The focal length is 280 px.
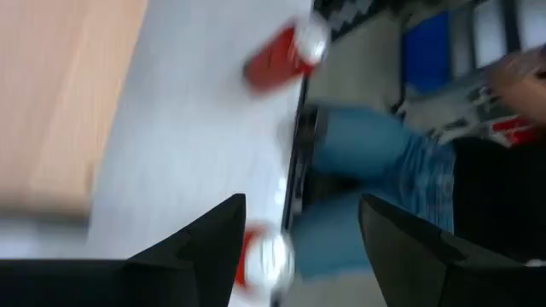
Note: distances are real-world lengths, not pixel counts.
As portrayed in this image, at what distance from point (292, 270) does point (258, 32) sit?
1.177ft

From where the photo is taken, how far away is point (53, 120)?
0.150 m

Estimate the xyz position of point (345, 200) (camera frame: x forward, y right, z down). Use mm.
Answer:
(623, 157, 101)

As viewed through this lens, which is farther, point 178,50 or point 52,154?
point 178,50

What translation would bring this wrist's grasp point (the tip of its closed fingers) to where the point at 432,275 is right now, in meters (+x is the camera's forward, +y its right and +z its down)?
(-0.047, 0.026, 0.008)

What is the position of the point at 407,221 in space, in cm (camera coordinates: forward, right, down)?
(7.9, 3.8, 1.9)

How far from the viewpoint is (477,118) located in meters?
2.181

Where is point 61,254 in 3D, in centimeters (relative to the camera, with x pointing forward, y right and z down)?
(25.5, -20.0, 9.2)

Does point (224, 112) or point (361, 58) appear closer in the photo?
point (224, 112)

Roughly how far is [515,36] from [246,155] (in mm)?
2644

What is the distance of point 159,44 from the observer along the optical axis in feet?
1.126

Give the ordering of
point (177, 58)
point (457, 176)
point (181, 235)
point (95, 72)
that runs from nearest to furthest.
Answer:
point (181, 235), point (95, 72), point (177, 58), point (457, 176)

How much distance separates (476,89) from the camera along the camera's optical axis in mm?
2222

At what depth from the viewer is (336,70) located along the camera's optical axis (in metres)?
1.860

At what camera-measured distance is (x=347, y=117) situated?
0.668m

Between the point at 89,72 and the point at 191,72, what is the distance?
8.19 inches

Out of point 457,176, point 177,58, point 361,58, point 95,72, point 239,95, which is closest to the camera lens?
point 95,72

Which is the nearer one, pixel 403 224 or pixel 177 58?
pixel 403 224

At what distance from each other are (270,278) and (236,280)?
0.030 metres

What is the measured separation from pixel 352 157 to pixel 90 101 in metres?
0.592

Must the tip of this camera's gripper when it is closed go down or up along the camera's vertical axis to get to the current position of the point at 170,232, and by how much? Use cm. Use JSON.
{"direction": "down", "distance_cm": 6.9}

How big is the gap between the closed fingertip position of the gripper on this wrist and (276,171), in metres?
0.311

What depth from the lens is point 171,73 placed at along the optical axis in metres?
0.347

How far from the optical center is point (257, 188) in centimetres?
39.5

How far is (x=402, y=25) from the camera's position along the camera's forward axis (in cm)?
253.7

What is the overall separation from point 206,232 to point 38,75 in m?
0.150

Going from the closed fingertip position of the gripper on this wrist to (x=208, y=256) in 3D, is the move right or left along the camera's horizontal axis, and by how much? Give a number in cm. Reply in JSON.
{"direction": "left", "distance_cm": 2.6}
